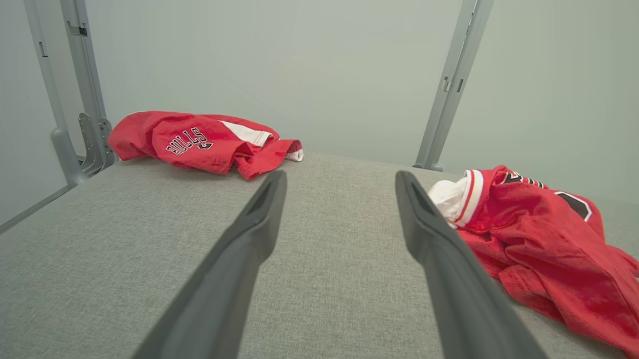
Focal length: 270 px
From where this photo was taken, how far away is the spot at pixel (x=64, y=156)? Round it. 0.69 metres
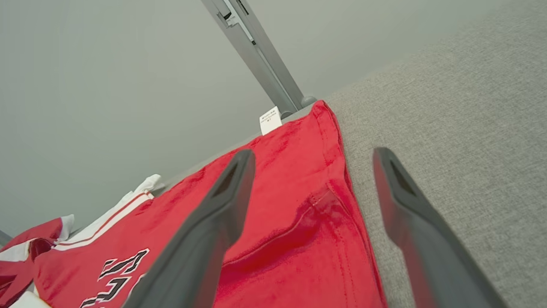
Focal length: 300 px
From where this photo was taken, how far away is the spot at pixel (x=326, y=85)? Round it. 0.59 metres
